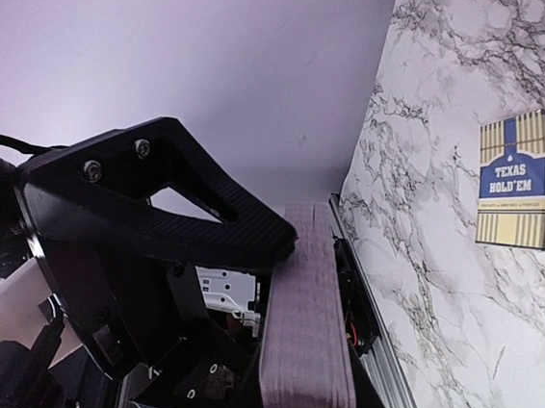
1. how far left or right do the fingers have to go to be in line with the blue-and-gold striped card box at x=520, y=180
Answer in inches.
Close to 5.7 in to the right.
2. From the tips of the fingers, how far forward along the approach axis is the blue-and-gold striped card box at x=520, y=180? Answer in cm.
Roughly 10.7 cm ahead of the tips.
